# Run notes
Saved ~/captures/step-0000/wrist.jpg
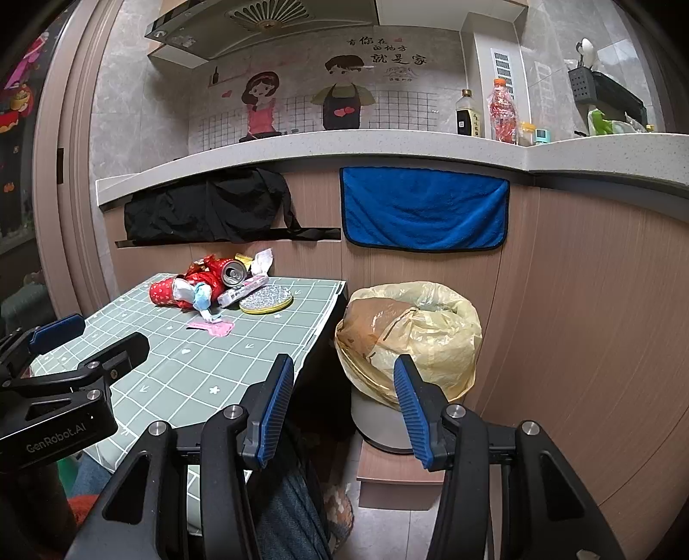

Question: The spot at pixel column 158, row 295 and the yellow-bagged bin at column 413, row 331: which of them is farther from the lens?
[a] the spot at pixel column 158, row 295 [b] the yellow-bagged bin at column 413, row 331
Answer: a

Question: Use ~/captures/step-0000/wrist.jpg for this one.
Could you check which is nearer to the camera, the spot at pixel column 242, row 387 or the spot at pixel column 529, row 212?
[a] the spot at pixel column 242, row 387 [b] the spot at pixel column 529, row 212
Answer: a

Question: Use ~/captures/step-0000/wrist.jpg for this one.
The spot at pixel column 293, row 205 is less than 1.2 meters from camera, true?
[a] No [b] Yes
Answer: b

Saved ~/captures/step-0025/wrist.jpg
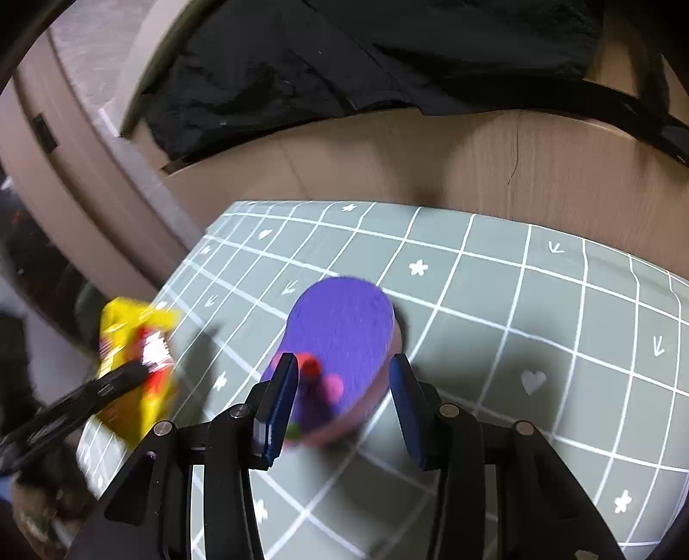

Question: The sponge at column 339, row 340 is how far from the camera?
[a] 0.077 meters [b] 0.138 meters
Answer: b

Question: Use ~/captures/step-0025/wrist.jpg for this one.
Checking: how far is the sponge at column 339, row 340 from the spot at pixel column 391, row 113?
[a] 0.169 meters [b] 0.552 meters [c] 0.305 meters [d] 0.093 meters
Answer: a

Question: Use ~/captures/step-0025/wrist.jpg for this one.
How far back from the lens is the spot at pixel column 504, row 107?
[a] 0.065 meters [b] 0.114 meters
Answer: b

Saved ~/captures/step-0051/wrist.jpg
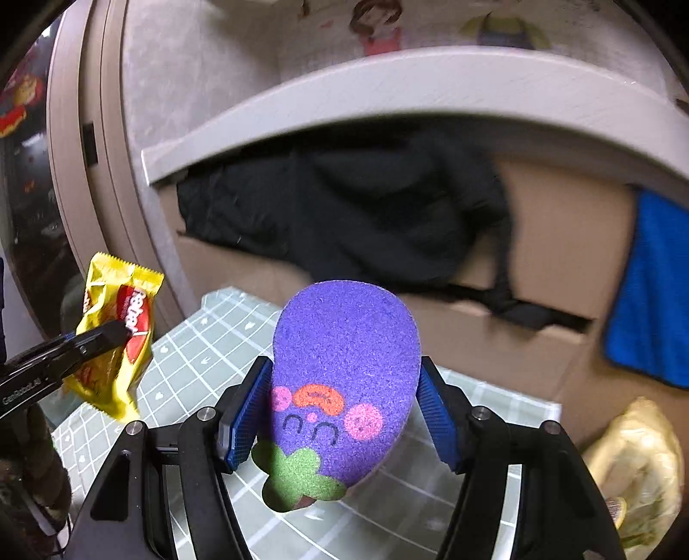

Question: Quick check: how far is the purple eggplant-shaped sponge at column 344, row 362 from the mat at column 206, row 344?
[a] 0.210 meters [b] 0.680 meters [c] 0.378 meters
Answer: c

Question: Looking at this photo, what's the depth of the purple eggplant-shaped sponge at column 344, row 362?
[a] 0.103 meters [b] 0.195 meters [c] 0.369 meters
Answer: a

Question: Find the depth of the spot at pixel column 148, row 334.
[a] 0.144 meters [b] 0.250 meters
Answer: a

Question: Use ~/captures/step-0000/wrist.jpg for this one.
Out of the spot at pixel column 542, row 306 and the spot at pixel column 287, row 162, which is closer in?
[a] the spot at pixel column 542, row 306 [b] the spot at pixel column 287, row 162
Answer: a

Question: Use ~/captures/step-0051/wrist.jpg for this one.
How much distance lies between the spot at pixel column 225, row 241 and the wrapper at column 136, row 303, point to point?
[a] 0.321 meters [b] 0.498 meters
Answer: a

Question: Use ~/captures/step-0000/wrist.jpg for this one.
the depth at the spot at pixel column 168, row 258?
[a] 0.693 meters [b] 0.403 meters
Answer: a

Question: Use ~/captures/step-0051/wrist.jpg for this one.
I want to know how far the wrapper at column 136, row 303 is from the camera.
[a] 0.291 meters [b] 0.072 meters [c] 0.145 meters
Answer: c

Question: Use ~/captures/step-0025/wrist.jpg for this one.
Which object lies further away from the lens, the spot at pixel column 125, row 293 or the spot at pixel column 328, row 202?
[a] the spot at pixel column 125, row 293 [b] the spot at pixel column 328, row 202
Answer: a

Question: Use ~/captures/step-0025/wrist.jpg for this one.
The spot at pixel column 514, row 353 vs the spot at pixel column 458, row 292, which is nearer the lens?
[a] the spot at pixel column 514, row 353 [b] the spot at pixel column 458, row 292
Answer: a

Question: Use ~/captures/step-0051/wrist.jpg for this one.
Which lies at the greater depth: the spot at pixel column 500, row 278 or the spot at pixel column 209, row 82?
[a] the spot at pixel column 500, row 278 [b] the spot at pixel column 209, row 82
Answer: b

